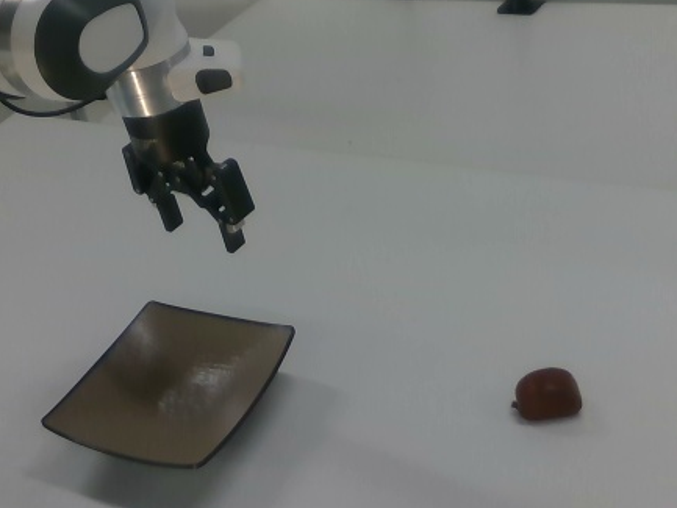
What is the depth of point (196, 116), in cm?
89.1
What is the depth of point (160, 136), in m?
0.877
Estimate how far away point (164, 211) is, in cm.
99.4
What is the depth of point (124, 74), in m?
0.833
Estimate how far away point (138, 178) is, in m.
0.979
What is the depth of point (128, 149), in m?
0.959
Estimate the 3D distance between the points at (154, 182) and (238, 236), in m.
0.102
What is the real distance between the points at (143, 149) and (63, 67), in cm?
16.6
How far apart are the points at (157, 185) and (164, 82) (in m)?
0.143
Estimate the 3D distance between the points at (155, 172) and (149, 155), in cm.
4.7
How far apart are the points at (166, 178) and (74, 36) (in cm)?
24.1
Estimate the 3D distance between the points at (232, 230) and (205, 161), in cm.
7.4
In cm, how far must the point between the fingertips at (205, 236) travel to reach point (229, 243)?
5.2
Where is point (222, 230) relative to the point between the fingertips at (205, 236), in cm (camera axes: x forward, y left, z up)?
-5.0, -2.3, 0.8
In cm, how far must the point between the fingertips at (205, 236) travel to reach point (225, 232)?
5.7
